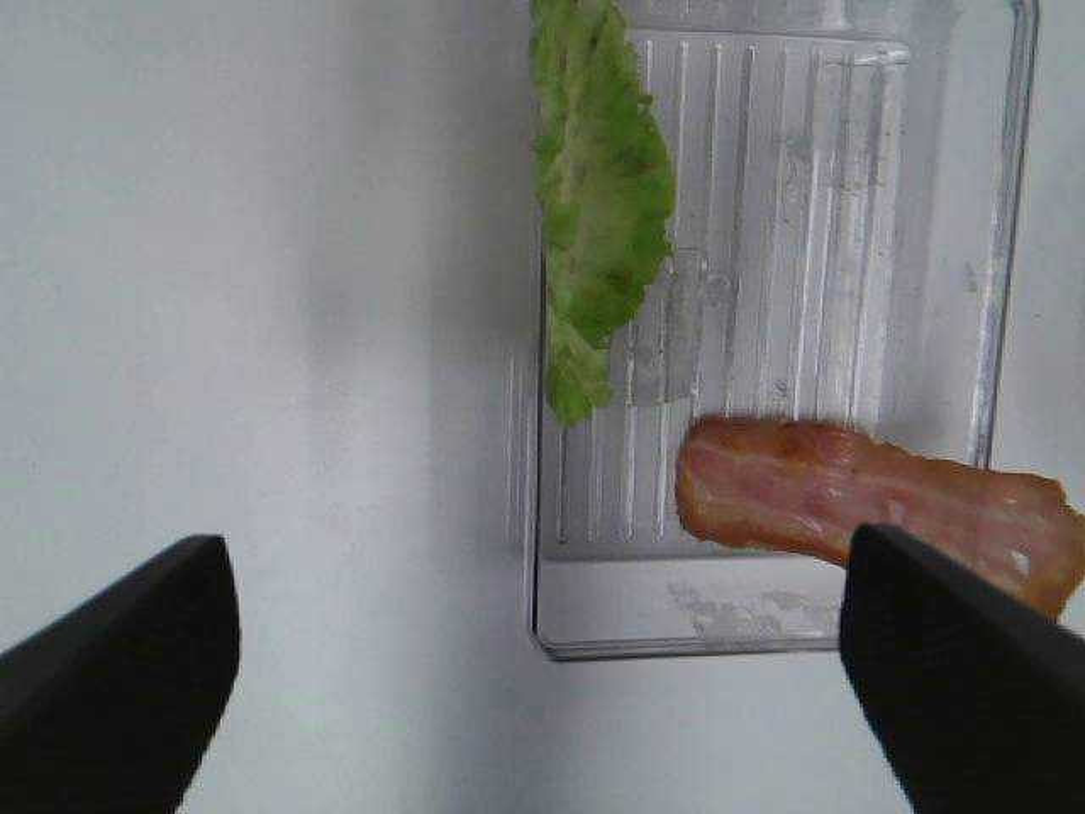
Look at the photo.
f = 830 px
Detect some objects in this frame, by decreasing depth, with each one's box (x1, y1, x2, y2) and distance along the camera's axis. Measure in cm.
bacon strip: [676, 419, 1085, 617]; 28.6 cm
clear plastic tray: [510, 0, 1038, 658]; 27.6 cm
green lettuce leaf: [531, 0, 675, 424]; 25.2 cm

